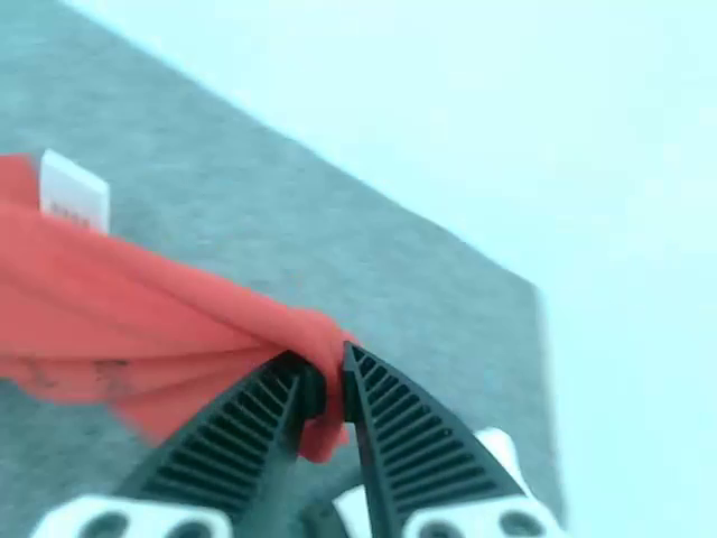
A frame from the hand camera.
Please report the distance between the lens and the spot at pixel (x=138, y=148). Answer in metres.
0.454m
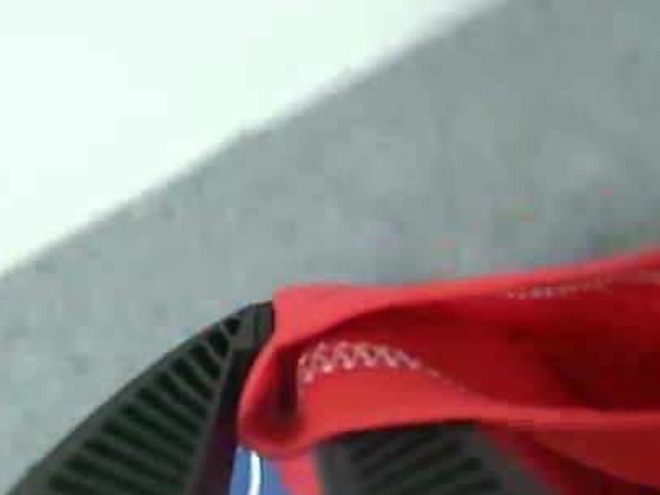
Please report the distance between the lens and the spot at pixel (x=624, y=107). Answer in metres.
0.361m
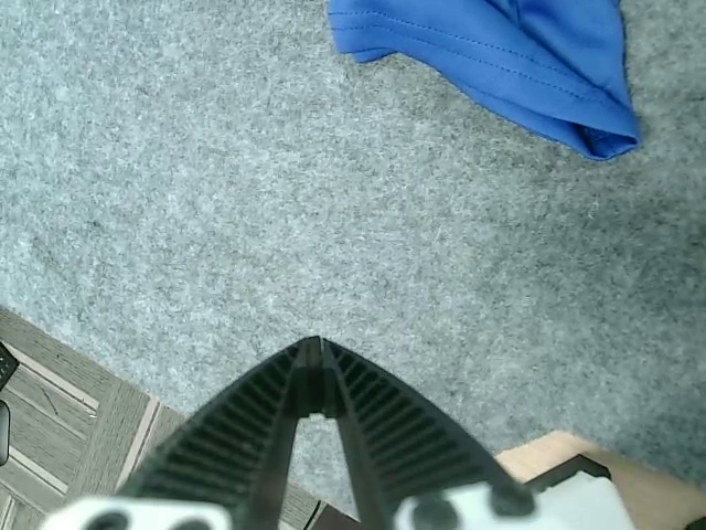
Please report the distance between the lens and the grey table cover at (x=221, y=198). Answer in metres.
0.269m
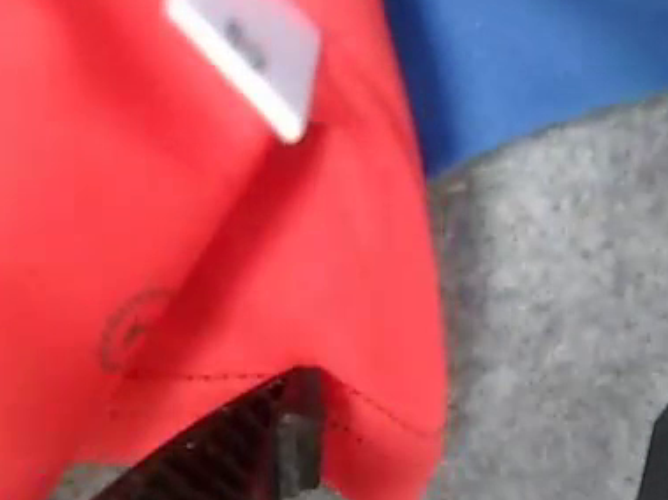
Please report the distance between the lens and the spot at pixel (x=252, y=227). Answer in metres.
0.117m
